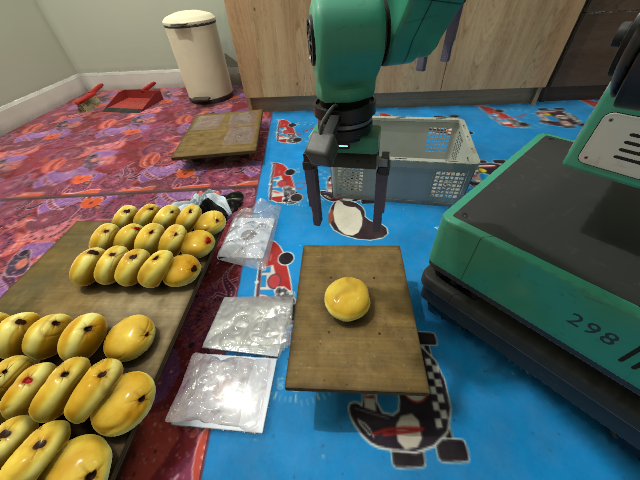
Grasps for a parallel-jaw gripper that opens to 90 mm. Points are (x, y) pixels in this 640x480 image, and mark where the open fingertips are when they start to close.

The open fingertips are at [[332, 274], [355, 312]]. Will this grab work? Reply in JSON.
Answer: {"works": false, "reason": "finger_hits_object"}

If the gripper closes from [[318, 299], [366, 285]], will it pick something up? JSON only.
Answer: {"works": true}

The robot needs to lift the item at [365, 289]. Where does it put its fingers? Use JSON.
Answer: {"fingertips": [[320, 302], [373, 303]]}

